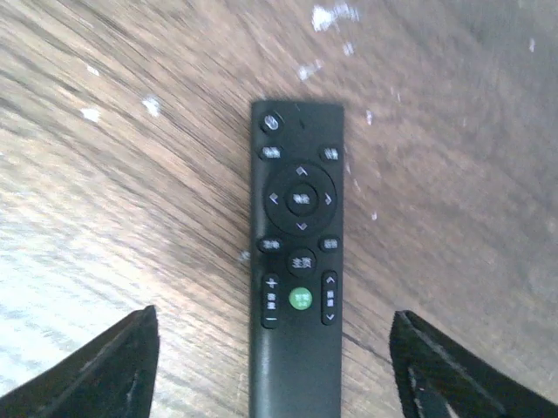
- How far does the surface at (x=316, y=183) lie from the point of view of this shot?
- The camera is separated from the surface at (x=316, y=183) by 13.5 centimeters.
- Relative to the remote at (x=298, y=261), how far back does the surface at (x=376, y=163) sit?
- Taking the remote at (x=298, y=261) as the reference, the surface at (x=376, y=163) is farther away by 2.2 centimeters.
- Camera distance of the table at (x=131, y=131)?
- The camera sees the table at (x=131, y=131) at a depth of 13.7 centimeters.
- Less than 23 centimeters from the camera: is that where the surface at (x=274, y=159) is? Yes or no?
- Yes.
